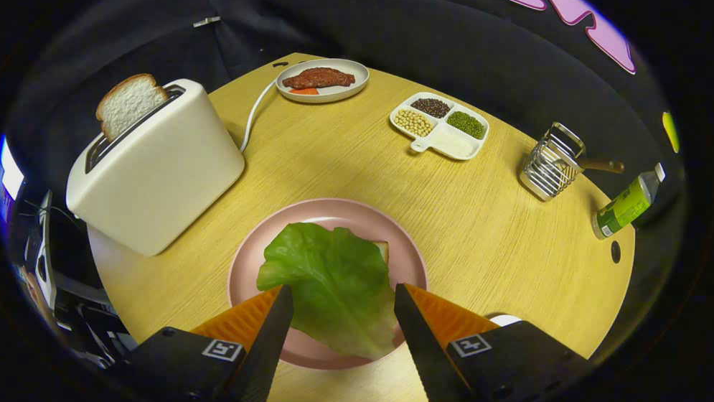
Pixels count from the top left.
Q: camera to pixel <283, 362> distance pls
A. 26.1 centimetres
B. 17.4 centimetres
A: B
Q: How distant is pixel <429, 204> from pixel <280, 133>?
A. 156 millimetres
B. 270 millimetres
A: B
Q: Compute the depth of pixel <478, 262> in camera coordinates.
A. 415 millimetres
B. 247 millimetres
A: B
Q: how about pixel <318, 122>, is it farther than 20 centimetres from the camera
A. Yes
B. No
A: A
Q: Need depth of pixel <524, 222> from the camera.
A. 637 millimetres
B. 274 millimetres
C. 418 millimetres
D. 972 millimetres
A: B
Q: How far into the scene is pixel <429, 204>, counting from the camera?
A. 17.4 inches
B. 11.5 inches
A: B
